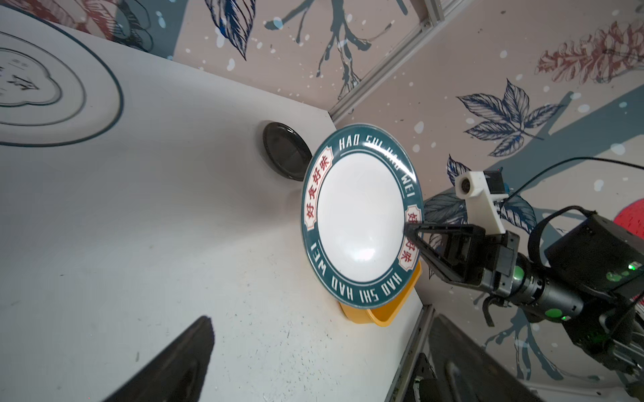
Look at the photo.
**What depth does the camera see the surface at [416, 160] at, in meters?**
0.737 meters

**What depth does the camera see the surface at [236, 312] at, in meters?**
0.310 meters

**What depth does the camera see the surface at [292, 55] at, in meters?**
0.573 meters

**What depth does the camera see the surface at [197, 246] at, in meters?**
0.311 meters

**What depth does the camera see the surface at [175, 33] at, in meters?**
0.402 meters

**What depth does the camera see the surface at [262, 295] at, in meters?**
0.347 meters

**how far the surface at [436, 371] from the surface at [236, 312]
Use meters.**
0.287 meters

**For this image, determine the depth of the surface at [436, 371]. Use meters.**
0.087 meters

